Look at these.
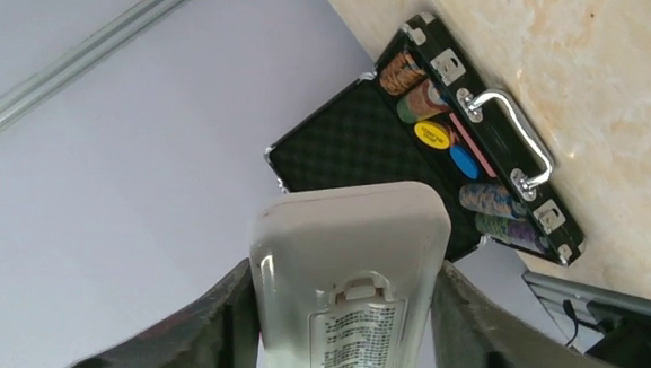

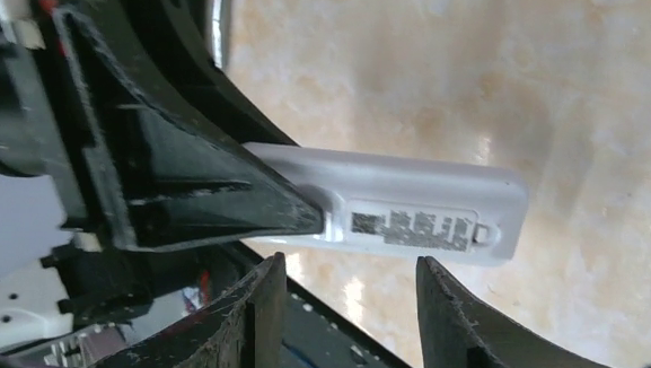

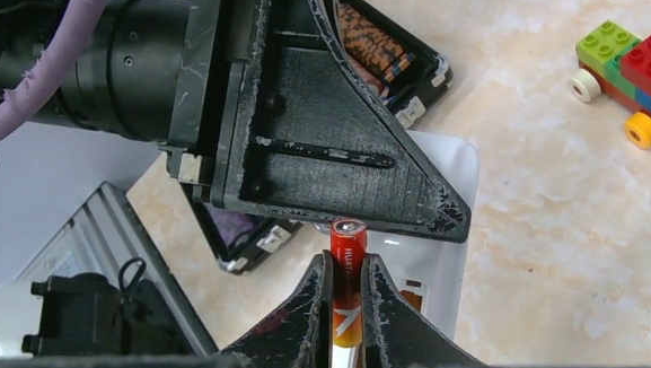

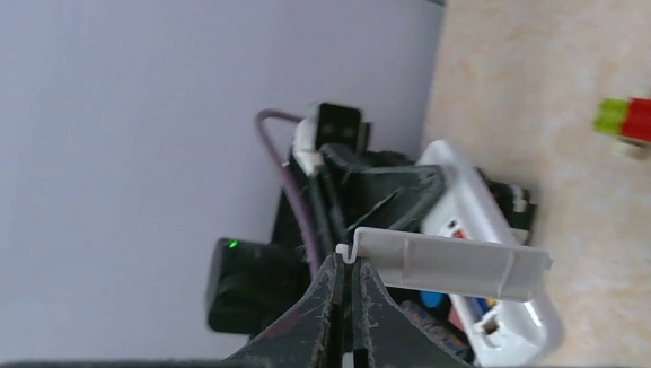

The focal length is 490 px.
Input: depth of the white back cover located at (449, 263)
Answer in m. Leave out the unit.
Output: 0.147
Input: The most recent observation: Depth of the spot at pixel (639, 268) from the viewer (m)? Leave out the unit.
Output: 0.410
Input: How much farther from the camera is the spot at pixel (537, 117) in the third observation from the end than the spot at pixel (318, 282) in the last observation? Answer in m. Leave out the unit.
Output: 0.120
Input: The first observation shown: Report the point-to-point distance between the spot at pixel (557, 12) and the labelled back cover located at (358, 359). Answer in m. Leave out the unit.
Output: 0.282
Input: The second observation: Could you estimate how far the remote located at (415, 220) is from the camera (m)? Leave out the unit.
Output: 0.202
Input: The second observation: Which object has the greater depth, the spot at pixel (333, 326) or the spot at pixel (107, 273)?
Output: spot at pixel (107, 273)
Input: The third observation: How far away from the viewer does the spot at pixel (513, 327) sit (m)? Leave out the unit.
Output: 0.356
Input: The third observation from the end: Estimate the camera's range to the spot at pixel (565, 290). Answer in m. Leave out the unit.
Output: 0.244
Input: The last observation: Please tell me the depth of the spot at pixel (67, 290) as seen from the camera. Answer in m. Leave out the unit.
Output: 0.720
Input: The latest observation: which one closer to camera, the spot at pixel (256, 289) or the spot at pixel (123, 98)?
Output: spot at pixel (256, 289)
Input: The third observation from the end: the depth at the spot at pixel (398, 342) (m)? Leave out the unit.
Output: 0.352
